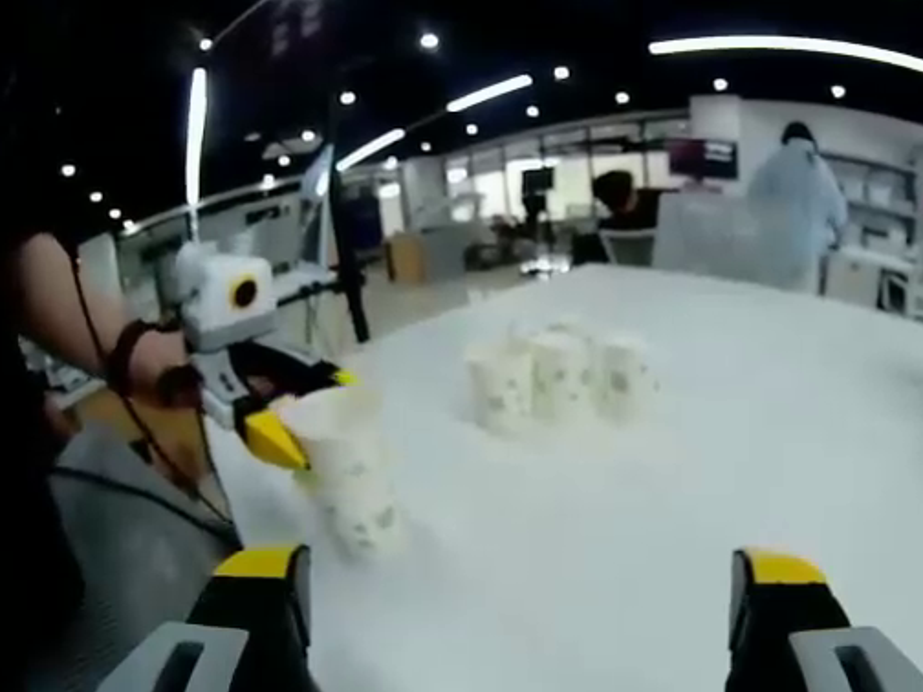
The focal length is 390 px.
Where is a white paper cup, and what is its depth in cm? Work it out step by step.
Pixel: (563, 365)
Opposite edges: (535, 377), (594, 374)
Span in the image = sqrt((594 - 535)**2 + (377 - 374)**2) = 59 px
Real span ~ 6.0 cm
Distance from the camera = focal length * real span / span in the image = 390 * 6.0 / 59 = 39.7 cm
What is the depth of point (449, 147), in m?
5.017
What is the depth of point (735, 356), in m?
0.516
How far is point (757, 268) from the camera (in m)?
0.926
